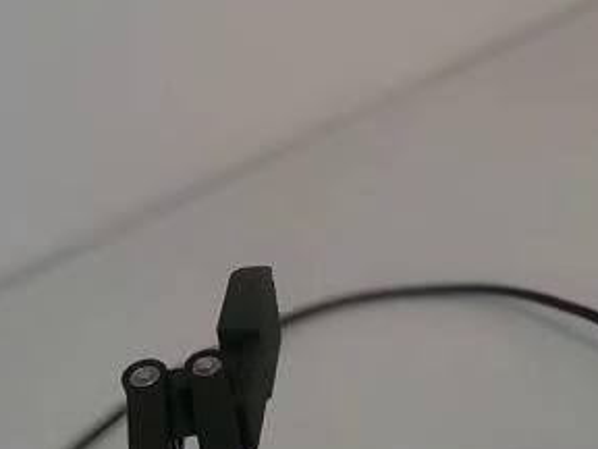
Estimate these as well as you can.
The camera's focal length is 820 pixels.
Which is the more distant of point column 493, row 406 and point column 553, row 73?
a: point column 553, row 73
b: point column 493, row 406
a
Which is the more distant of point column 439, row 46 and point column 38, row 86?
a: point column 439, row 46
b: point column 38, row 86
a
Which is the more distant of point column 206, row 412 and point column 368, row 285?
a: point column 206, row 412
b: point column 368, row 285
b
I want to know how far point column 98, row 412 is from the camera.
a: 116.0 cm
b: 20.4 cm
c: 65.0 cm
d: 36.4 cm
d
For the log: distance between point column 439, row 46 and point column 553, row 73?
a: 7.7 cm
b: 35.6 cm
c: 16.6 cm
d: 76.5 cm
a
